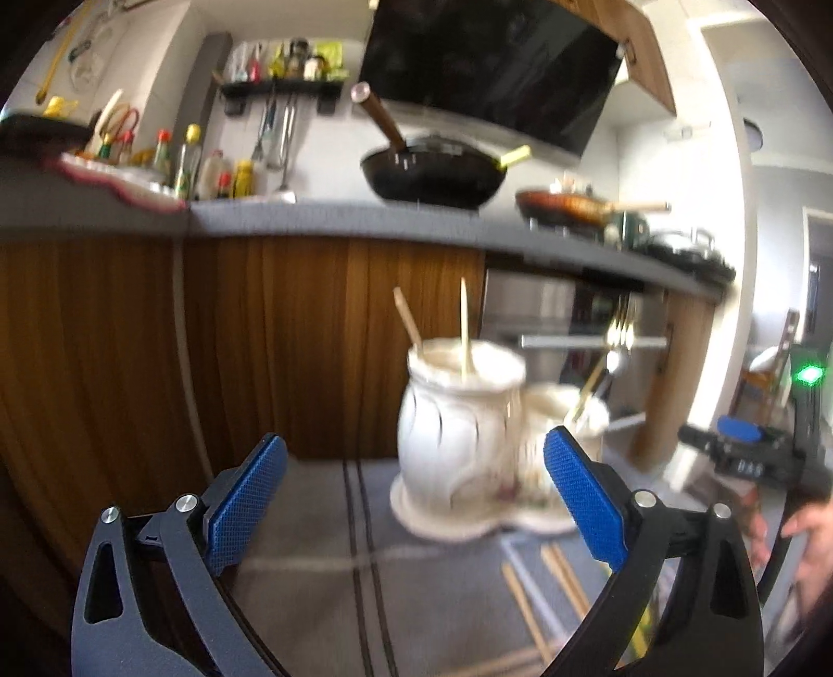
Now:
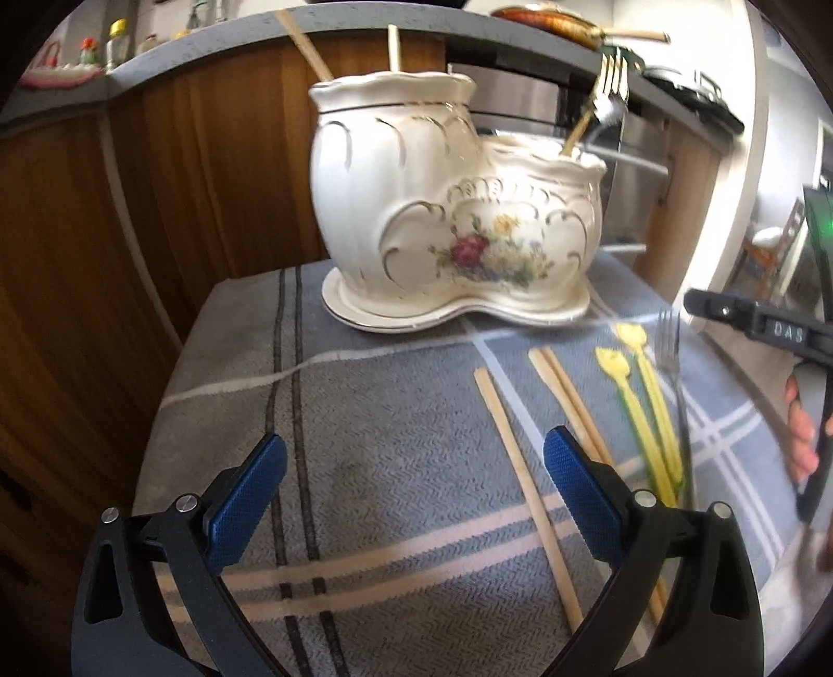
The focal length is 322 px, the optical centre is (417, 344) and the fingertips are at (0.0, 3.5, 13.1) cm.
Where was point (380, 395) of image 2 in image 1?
[437, 583]
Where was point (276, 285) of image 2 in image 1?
[343, 482]
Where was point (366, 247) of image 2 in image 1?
[440, 493]
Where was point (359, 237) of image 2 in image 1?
[437, 486]
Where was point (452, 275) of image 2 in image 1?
[493, 504]
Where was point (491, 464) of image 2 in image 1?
[514, 625]
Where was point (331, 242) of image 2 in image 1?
[411, 480]
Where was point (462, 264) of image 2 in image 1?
[501, 499]
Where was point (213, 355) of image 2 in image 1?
[294, 534]
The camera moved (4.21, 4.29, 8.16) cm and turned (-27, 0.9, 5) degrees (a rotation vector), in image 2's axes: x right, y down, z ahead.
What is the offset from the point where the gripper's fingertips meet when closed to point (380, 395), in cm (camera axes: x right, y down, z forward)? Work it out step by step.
In image 1: (437, 583)
Lens distortion: too large to triangulate
Estimated depth ~ 17.0 cm
Right of the camera = (x - centre x) * depth / focal length = (380 - 417) * 17.0 / 322 = -2.0 cm
Down from the camera = (y - centre y) * depth / focal length = (395 - 344) * 17.0 / 322 = 2.7 cm
From the fingertips = (right, down, depth) - fingertips = (-2.0, 2.7, 17.0) - (0.0, 3.5, 13.1) = (-2.0, -0.8, 3.9) cm
Would closing now pinch that exact spot? no
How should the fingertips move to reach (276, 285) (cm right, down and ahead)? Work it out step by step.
In image 1: (343, 482)
Lens distortion: too large to triangulate
Estimated depth ~ 24.9 cm
Right of the camera ~ -11.8 cm
Down from the camera ~ -4.9 cm
From the fingertips = (right, down, depth) - fingertips = (-11.8, -4.9, 24.9) - (0.0, 3.5, 13.1) = (-11.8, -8.4, 11.8) cm
Would closing now pinch that exact spot? no
